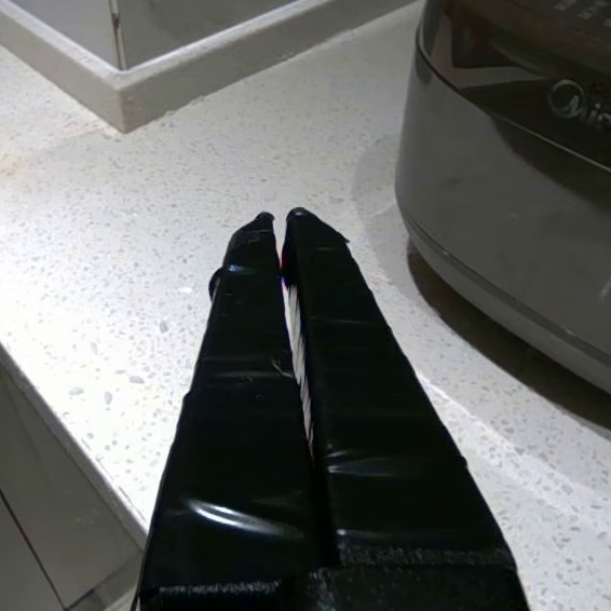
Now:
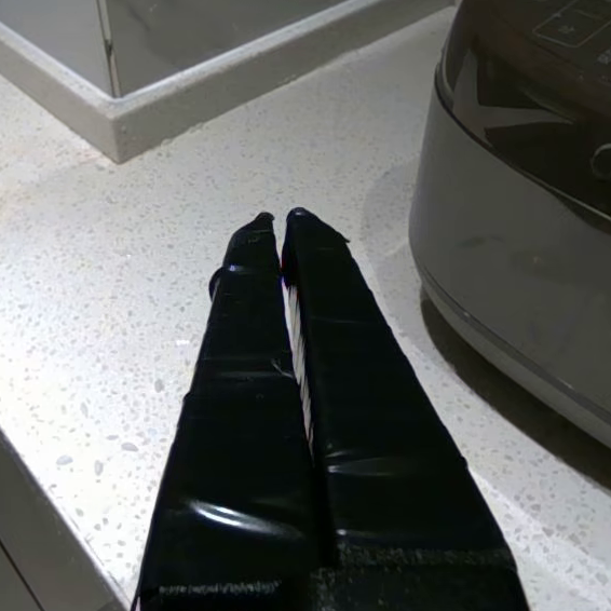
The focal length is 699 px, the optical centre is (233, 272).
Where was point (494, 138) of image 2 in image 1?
[466, 84]
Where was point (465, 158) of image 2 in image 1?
[442, 104]
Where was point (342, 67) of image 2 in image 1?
[337, 45]
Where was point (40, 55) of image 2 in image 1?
[50, 32]
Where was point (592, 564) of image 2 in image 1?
[558, 477]
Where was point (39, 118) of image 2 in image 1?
[48, 92]
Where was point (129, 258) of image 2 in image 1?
[134, 216]
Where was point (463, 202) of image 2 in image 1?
[441, 146]
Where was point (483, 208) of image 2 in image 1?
[457, 150]
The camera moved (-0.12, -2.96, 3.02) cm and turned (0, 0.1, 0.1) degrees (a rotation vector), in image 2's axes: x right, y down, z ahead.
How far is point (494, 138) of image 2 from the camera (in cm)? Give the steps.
In image 1: (466, 84)
Lens distortion: small
Corrected for the turn = (466, 84) rotated by (0, -0.1, -0.1) degrees = (464, 84)
Parallax in y = 84 − 138 = -54 px
Pixels from centre = 84 − 272 = -188 px
Depth = (focal length × move down − pixels from centre × move ahead) / parallax = (699 × (-2.96) − (-188) × 3.02) / (-54) = (-2069.04 − (-567.76)) / (-54) = -1501.28 / (-54) = 27.8 cm
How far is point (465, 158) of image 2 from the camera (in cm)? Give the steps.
In image 1: (442, 104)
Lens distortion: small
Corrected for the turn = (442, 104) rotated by (0, -0.1, -0.1) degrees = (440, 104)
Parallax in y = 104 − 158 = -54 px
Pixels from centre = 104 − 272 = -168 px
Depth = (focal length × move down − pixels from centre × move ahead) / parallax = (699 × (-2.96) − (-168) × 3.02) / (-54) = (-2069.04 − (-507.36)) / (-54) = -1561.68 / (-54) = 28.9 cm
